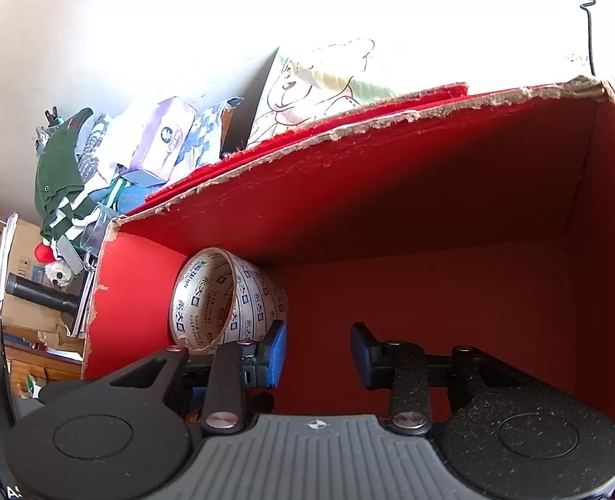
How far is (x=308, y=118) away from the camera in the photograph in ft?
1.057

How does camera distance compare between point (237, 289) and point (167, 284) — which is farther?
point (167, 284)

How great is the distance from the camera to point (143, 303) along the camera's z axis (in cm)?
22.1

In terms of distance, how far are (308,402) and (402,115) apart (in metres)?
0.198

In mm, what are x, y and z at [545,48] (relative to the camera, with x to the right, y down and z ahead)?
(226, -195, 193)

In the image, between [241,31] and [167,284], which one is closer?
[167,284]

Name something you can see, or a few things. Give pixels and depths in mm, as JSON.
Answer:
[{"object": "bear-print cushion", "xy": [316, 87], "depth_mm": 338}]

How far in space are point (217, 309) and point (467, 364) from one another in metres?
0.242

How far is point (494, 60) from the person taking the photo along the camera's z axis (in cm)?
22.3

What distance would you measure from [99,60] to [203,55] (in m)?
0.238

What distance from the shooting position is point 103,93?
548 mm

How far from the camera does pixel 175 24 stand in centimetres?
40.8

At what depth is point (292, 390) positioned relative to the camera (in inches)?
8.79

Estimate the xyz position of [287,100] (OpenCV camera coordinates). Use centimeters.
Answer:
(-2.5, -18.2, 35.7)

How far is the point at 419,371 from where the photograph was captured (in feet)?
0.246

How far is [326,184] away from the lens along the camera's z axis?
13.9cm

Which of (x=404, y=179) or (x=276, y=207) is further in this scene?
(x=276, y=207)

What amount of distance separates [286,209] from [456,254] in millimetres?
113
